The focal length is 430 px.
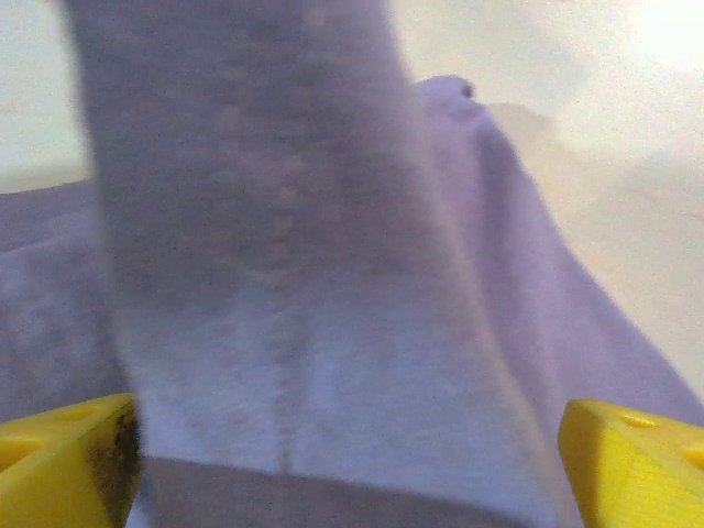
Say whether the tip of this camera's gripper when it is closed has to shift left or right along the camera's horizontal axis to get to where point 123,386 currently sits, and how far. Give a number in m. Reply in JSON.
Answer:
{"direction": "left", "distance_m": 0.066}

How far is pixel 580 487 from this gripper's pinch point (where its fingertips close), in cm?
4.8

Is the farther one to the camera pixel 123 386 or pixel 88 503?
pixel 123 386

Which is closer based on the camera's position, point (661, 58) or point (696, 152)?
point (696, 152)

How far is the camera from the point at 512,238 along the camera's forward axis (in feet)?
0.553

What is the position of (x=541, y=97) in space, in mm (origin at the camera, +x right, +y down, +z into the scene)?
(115, -100, 258)

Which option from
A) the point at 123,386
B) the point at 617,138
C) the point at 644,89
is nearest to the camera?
the point at 123,386

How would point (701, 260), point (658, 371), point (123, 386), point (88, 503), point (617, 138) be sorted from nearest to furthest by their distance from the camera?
point (88, 503) < point (123, 386) < point (658, 371) < point (701, 260) < point (617, 138)

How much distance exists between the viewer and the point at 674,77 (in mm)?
318

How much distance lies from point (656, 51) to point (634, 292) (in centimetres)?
24.7

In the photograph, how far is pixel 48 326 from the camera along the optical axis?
0.412 feet

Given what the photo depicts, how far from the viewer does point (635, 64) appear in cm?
31.2

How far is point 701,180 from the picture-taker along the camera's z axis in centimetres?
26.0

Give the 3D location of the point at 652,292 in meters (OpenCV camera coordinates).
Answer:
(0.142, 0.013, 0.201)

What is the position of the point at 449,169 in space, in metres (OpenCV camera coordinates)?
(0.042, -0.039, 0.181)

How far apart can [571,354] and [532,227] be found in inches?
2.01

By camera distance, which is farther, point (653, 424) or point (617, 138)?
point (617, 138)

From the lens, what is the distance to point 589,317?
0.174 m

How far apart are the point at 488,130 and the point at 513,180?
0.092 feet

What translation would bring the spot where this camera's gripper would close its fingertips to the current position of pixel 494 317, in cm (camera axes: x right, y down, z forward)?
(5.0, -1.5, 5.9)

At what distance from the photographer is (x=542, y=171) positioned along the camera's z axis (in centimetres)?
22.3

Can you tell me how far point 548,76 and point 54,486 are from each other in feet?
1.011

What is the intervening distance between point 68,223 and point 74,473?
0.098 meters

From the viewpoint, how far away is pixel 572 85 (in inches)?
10.80

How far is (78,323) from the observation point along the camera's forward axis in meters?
0.128

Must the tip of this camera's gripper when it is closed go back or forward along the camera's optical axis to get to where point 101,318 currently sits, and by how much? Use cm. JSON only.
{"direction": "forward", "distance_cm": 3.7}

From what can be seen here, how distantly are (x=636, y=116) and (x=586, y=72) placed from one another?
0.144 ft
